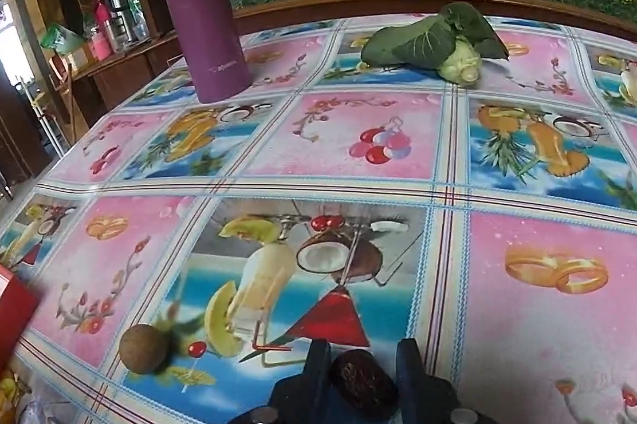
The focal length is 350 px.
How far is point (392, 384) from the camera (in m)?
0.12
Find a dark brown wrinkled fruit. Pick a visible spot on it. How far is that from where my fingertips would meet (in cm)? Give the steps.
Where the fingertips would meet: pixel (363, 359), depth ≈ 12.9 cm
Dark brown wrinkled fruit: pixel (365, 384), depth ≈ 11.6 cm
Ahead = object depth − fingertip depth = 11.6 − 12.9 = -1.3 cm
Right of the fingertips ≈ 0.1 cm
Down from the fingertips ≈ 0.5 cm
Distance = √(ahead² + right² + down²) = √((-1.3)² + 0.1² + 0.5²) = 1.4 cm
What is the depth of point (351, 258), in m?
0.17
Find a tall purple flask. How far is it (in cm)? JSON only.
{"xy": [199, 0], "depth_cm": 24.3}
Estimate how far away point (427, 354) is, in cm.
13.1
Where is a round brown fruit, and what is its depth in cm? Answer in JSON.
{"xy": [145, 349], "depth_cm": 12.9}
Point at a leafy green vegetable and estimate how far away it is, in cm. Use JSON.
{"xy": [434, 40], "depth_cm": 26.6}
